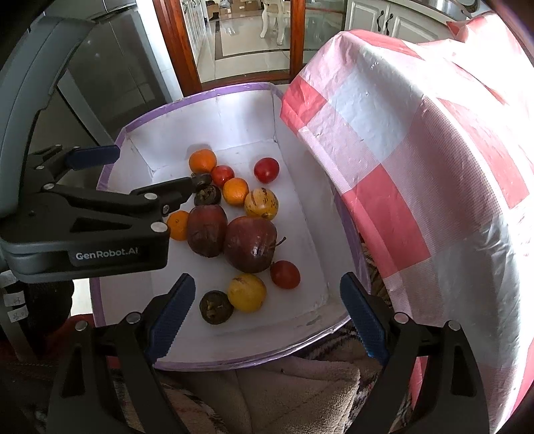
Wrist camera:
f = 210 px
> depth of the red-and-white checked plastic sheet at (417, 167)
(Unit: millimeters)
Approximately 76mm
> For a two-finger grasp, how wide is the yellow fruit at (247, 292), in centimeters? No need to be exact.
Approximately 4cm
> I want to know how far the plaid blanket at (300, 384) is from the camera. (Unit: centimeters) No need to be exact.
Approximately 15cm
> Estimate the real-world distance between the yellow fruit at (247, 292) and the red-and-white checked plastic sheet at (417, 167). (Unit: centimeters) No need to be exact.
Approximately 20cm
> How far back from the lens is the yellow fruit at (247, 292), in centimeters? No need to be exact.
Approximately 22cm
